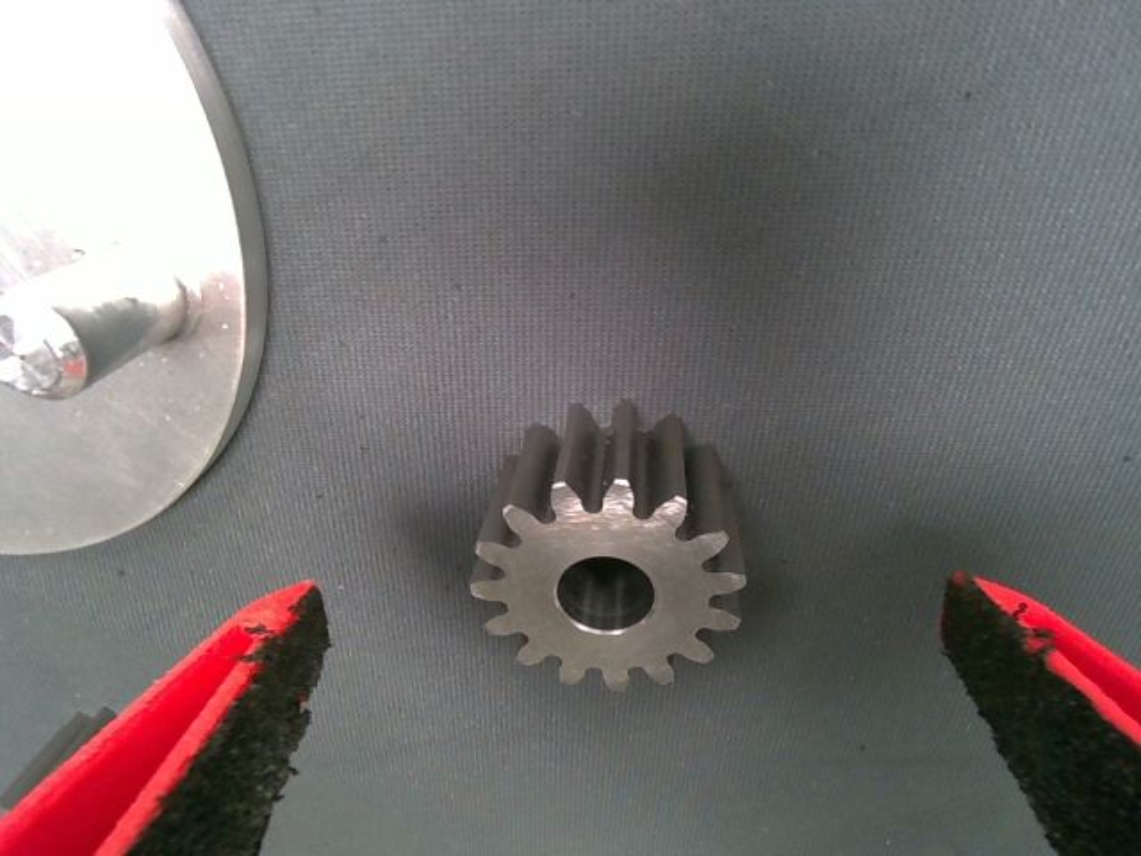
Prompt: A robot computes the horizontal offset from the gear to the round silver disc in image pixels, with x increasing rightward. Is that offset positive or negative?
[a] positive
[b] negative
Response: [b]

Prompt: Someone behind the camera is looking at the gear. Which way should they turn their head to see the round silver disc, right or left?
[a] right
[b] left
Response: [b]

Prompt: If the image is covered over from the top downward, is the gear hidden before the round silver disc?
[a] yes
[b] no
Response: [b]

